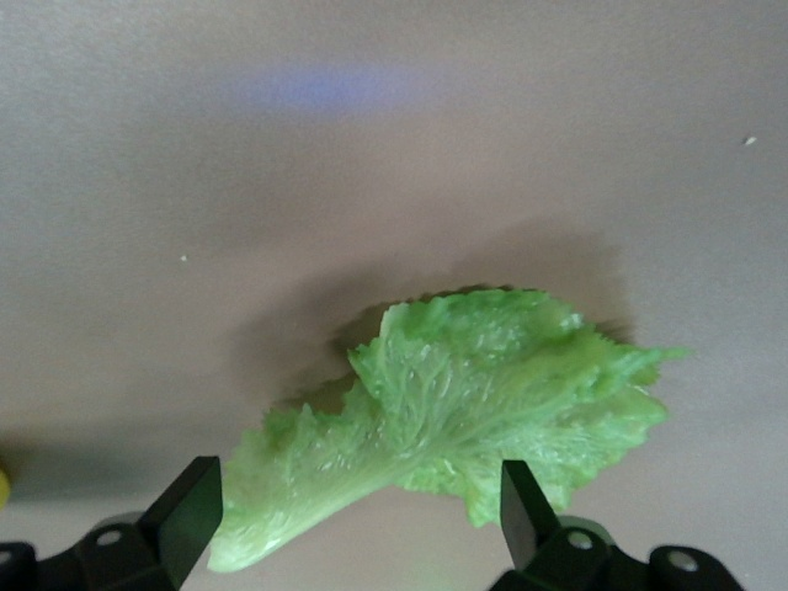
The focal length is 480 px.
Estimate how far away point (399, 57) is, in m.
0.110
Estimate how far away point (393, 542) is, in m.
0.242
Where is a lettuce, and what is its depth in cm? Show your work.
Location: (480, 378)
Edge pixels: (233, 452), (656, 374)
Size in pixels = sqrt((656 - 233)**2 + (452 - 374)**2) = 430 px
Physical size ~ 13.9 cm
Distance = focal length * physical size / size in pixels = 480 * 13.9 / 430 = 15.5 cm
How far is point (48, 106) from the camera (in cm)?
11.3
